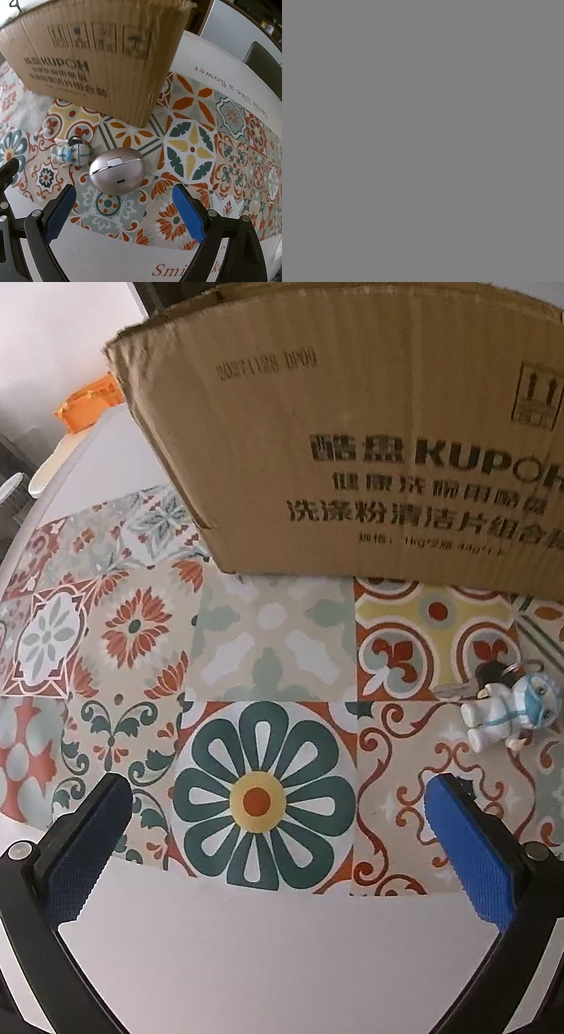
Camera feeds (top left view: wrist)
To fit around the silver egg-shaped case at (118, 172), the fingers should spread 6.2 cm.
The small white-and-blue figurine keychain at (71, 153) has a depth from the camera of 14.2 cm.
